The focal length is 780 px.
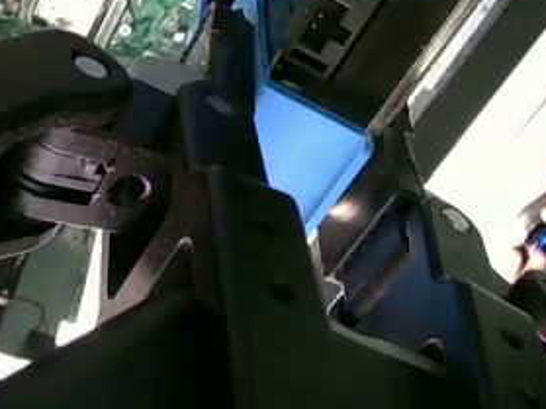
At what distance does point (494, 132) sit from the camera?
20.20 inches

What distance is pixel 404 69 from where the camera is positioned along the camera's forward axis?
135 millimetres

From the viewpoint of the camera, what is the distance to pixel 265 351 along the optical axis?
75 mm

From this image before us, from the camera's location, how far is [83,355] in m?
0.07

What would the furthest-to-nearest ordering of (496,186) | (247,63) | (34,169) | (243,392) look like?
(496,186), (247,63), (34,169), (243,392)

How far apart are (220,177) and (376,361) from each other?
1.11 inches

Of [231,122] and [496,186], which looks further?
[496,186]

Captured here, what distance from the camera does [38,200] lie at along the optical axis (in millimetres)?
104

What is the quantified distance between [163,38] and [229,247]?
1.246 ft

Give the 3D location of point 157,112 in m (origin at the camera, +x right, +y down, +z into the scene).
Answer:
(-0.017, -0.014, 0.114)

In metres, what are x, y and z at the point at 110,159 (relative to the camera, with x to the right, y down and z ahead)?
(-0.022, -0.006, 0.107)

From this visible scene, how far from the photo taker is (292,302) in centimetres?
8.3

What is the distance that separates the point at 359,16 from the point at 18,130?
2.57 inches

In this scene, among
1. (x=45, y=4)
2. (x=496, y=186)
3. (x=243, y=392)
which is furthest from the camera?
(x=496, y=186)

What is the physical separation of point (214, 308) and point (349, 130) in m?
0.06

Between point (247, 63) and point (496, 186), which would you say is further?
point (496, 186)

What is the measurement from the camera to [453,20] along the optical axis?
132 mm

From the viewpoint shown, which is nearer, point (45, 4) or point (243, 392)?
point (243, 392)

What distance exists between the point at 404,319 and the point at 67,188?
0.169 ft

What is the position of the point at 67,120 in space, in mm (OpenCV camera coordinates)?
(-26, -11, 98)

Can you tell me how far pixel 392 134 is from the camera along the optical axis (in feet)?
0.46

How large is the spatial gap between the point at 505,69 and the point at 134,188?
220 millimetres

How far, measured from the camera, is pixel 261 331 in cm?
7.7
